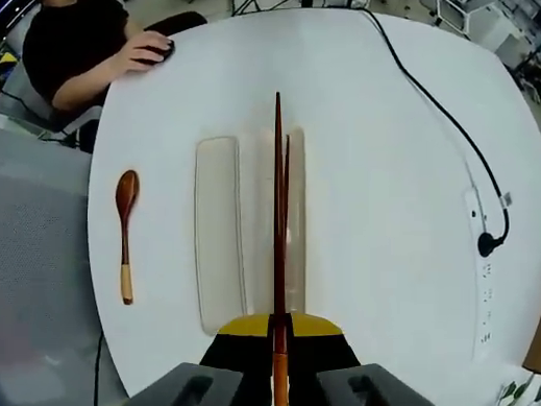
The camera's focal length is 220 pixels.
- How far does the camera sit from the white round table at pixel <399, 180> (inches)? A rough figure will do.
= 10
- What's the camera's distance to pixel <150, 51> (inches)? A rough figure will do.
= 11
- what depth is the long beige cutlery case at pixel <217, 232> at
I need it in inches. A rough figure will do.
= 10
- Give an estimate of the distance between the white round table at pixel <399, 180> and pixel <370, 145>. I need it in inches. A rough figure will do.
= 2
